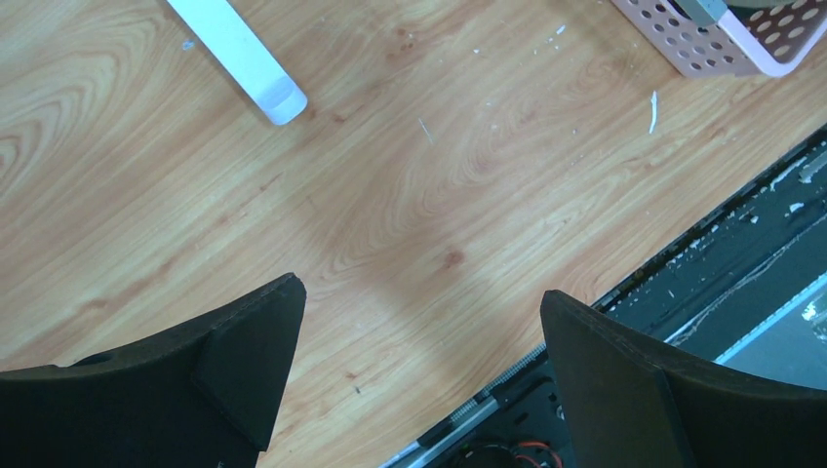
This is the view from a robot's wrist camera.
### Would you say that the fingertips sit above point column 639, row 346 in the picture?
yep

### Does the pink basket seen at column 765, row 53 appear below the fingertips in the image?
nope

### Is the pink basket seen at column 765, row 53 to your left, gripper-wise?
nope

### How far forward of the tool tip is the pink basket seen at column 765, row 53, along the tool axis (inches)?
about 7.2 in

